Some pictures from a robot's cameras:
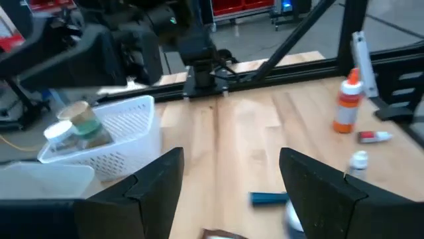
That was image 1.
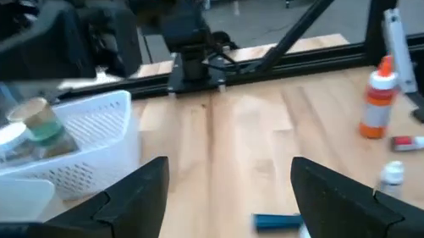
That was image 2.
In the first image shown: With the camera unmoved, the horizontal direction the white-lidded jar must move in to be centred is right.
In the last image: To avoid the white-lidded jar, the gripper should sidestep right.
